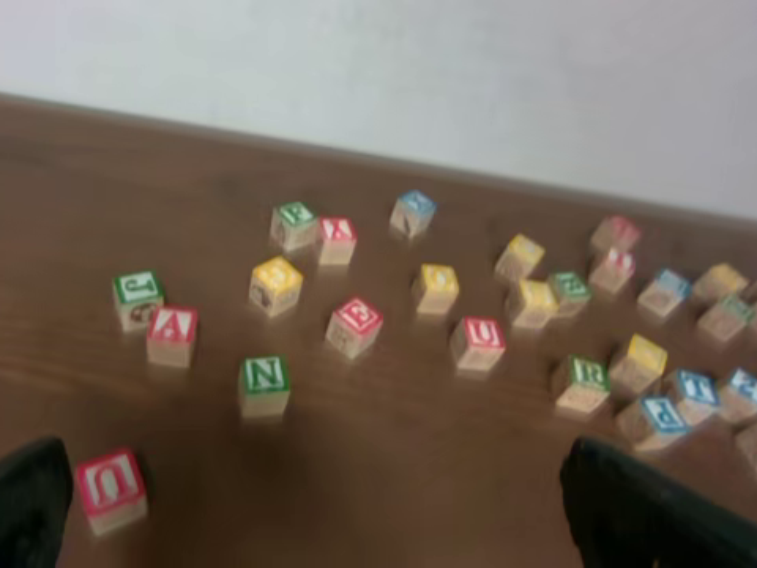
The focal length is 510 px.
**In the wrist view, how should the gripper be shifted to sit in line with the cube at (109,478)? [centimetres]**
I'd say 11.0 cm left and 14.6 cm down.

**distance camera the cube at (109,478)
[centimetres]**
Its depth is about 27.8 cm.

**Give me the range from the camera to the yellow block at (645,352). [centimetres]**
It's roughly 42.2 cm from the lens.

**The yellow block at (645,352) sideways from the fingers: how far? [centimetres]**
Estimate: 27.8 cm right.

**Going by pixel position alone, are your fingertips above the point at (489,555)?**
Yes.

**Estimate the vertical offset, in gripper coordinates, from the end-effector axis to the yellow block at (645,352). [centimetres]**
It's 16.4 cm down in the gripper's frame.

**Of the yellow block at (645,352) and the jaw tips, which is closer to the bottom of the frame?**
The jaw tips are nearer the bottom of the frame than the yellow block at (645,352).

